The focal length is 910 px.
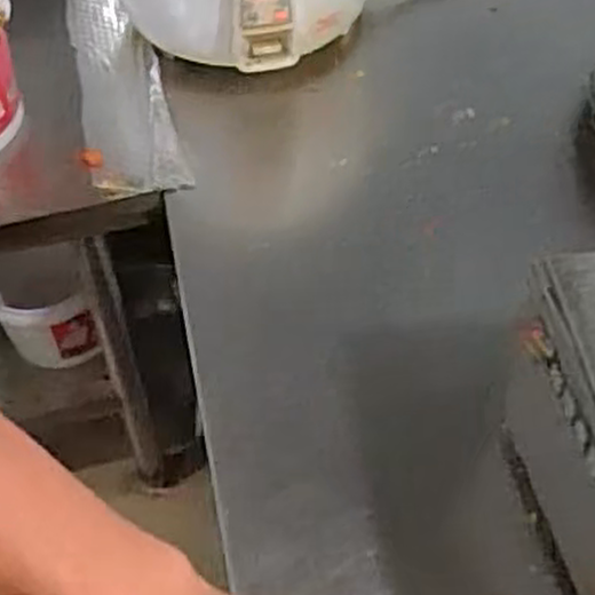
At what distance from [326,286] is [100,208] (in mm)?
239

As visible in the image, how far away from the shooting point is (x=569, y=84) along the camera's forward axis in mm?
912

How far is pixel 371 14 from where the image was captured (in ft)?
3.36

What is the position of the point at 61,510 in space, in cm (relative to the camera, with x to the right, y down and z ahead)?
(-10.9, 9.7, 42.6)

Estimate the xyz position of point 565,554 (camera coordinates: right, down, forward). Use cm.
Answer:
(18.5, 17.6, 68.0)

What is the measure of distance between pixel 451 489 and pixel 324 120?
1.339 feet

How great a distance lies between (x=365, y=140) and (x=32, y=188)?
0.34 metres

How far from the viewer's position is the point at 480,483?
713 millimetres

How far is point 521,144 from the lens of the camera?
889 millimetres

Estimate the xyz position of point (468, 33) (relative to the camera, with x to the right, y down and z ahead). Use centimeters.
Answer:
(18.5, -28.6, 97.9)

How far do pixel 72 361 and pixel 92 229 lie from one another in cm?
42.0

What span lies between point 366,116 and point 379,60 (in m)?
0.09

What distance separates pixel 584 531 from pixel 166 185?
46.8cm

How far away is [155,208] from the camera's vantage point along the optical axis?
89.1 cm

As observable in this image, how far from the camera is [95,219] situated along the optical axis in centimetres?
89.3

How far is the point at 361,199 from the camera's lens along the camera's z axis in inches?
35.29

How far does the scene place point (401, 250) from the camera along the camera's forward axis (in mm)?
858

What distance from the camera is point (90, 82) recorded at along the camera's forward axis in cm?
100.8
